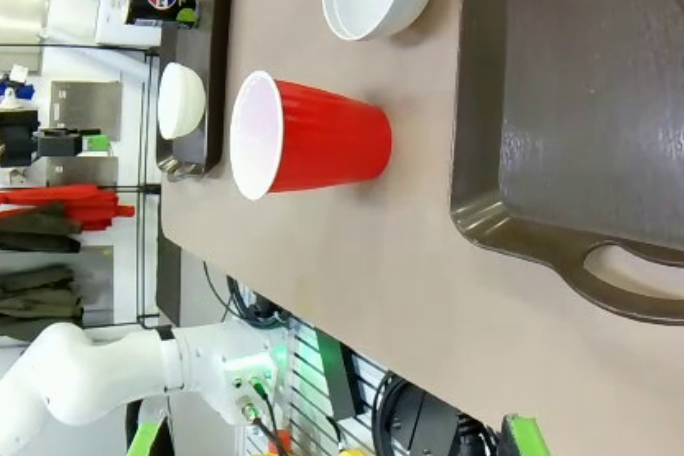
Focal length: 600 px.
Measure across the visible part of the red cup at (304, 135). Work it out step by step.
Physical size ≈ 13.1 cm
Edge pixels: (231, 135), (390, 135)
Size in pixels = 390 − 231 = 159 px
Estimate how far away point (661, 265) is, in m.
0.269
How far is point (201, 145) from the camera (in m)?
0.838
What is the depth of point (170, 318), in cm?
452.5
